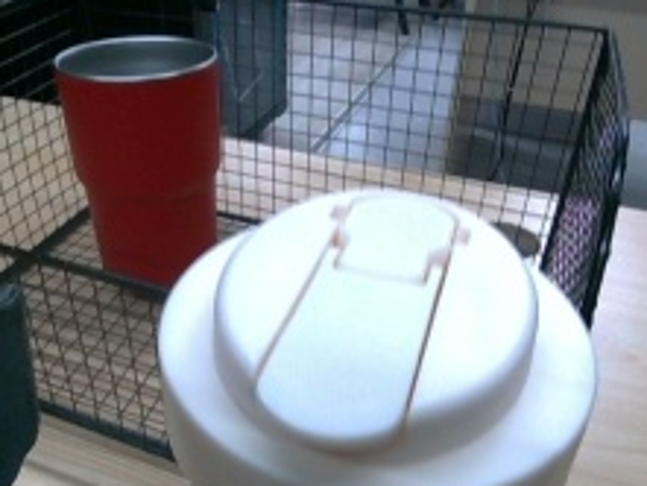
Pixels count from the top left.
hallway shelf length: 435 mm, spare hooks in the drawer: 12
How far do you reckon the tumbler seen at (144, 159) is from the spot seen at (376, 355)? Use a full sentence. Measured in 3D, the distance from the tumbler seen at (144, 159) to the spot seen at (376, 355) is 0.245 meters.
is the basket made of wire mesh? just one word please yes
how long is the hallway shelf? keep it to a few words 435 mm
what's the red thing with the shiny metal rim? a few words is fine a red metal tumbler
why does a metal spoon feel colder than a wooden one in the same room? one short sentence metal conducts heat away from your hand faster than wood does.
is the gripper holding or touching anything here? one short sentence i can't see the gripper clearly holding or touching anything.
